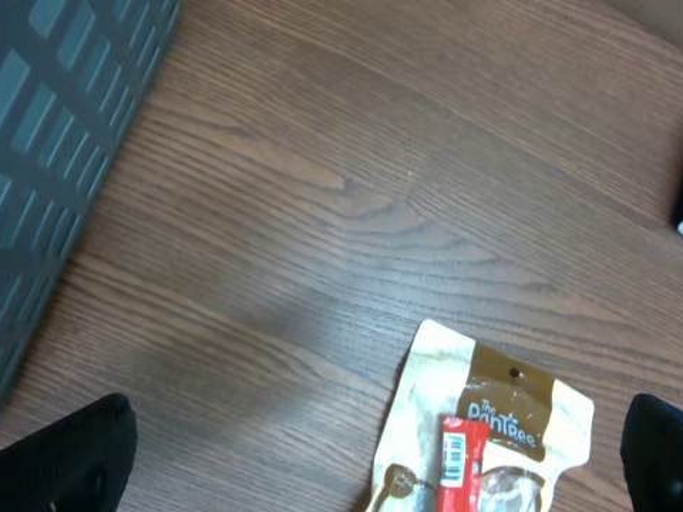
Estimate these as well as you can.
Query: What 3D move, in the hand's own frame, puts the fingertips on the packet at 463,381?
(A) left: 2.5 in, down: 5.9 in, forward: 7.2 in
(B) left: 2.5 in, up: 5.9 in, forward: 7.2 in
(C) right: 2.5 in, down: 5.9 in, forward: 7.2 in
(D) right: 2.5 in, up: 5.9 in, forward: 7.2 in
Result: C
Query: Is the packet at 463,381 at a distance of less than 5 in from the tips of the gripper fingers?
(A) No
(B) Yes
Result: A
